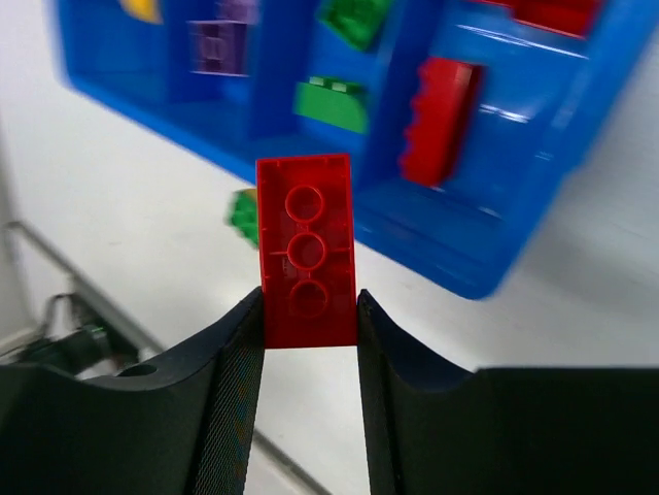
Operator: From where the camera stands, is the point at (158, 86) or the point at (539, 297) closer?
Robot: The point at (539, 297)
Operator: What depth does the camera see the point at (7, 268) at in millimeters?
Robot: ~819 mm
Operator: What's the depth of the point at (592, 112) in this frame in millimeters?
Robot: ~133 mm
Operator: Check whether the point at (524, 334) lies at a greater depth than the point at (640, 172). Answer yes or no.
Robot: Yes
